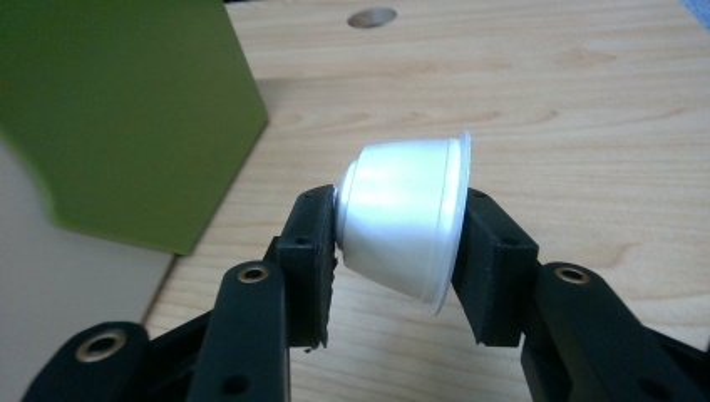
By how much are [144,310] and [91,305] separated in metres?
0.029

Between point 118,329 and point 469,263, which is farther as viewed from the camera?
point 469,263

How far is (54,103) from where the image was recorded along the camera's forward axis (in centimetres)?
12.3

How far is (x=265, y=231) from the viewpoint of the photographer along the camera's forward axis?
0.195 m

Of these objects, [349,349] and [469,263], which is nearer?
[469,263]

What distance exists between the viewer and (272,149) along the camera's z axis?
24.2 cm

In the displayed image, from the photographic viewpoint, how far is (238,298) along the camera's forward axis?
0.206ft

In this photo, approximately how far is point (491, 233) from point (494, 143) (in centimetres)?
15.2

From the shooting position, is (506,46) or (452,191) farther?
(506,46)

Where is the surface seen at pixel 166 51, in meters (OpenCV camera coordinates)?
(-0.088, -0.070, 0.170)

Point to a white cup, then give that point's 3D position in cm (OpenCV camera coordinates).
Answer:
(406, 220), at (1.2, 0.5, 8.7)

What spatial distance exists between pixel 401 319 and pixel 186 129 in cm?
13.9

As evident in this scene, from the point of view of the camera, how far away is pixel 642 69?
233 mm

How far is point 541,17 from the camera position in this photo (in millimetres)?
302

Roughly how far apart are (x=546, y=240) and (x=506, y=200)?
2.8 cm

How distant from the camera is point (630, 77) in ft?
0.755

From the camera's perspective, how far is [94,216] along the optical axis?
13.9 cm

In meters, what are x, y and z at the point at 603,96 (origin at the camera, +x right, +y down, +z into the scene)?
(0.154, -0.064, 0.222)
